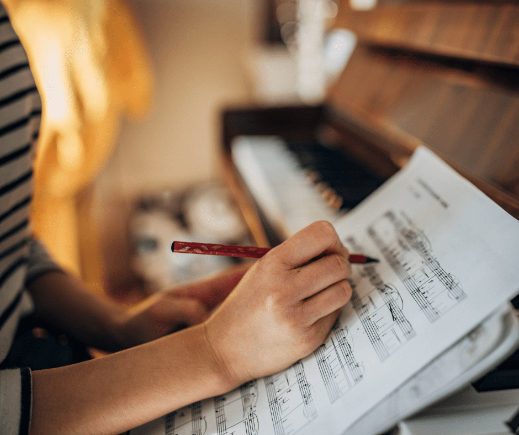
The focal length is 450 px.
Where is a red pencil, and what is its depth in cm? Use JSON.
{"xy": [241, 252], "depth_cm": 32.8}
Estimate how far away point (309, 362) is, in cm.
33.0
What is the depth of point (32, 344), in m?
0.41
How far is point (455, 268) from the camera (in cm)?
31.0
